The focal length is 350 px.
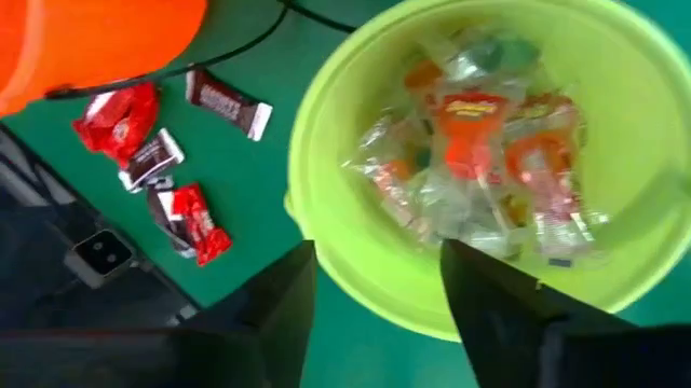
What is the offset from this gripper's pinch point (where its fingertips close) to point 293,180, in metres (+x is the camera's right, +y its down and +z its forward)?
(-0.036, -0.025, 0.046)

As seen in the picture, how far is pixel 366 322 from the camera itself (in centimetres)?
33.4

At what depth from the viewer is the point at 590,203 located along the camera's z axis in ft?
0.51

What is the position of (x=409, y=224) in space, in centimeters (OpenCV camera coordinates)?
(3.1, 1.6, 18.8)

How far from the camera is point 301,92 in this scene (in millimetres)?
257

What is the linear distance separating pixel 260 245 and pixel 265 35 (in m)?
0.18

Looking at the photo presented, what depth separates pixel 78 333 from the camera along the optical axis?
3.5cm

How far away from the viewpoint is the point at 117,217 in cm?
37.6

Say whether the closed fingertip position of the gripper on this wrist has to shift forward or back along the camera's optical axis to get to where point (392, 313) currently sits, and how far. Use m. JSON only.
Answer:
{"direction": "forward", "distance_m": 0.061}

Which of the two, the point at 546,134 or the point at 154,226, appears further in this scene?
the point at 154,226

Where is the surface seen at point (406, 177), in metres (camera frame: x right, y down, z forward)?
(0.028, -0.009, 0.178)

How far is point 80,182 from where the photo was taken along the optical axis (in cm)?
37.0

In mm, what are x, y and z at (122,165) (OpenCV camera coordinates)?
(-211, -27, 322)

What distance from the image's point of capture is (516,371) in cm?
6.8

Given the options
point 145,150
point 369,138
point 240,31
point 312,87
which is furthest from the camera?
point 145,150

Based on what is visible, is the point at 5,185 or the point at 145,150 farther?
the point at 5,185

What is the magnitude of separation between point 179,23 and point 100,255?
27.0cm

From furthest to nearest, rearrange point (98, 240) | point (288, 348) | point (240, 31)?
point (98, 240)
point (240, 31)
point (288, 348)

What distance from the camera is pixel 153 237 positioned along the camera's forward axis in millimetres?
373

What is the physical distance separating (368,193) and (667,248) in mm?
124

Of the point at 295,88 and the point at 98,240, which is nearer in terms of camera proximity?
the point at 295,88

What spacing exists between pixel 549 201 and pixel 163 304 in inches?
16.77

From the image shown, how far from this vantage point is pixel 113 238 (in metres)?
0.37

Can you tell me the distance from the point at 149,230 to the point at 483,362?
0.38 m

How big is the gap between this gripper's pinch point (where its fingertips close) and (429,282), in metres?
0.09

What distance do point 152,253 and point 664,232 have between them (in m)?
0.42

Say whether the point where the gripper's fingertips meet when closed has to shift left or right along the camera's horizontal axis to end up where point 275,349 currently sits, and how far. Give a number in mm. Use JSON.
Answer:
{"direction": "left", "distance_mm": 25}
